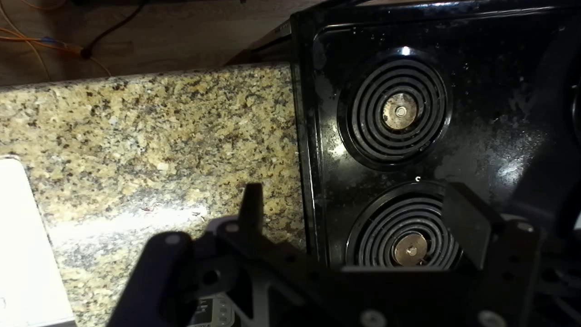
the spot at (504, 24) distance to camera: 47.3 centimetres
depth of the spot at (73, 138): 50.1 centimetres
d(the spot at (126, 290), the spot at (504, 24)): 56.6 centimetres
the spot at (276, 223) depth: 57.5 centimetres
the spot at (411, 160) farther than the spot at (126, 290) by: 40.6 centimetres
the spot at (78, 245) depth estimate: 54.1 centimetres
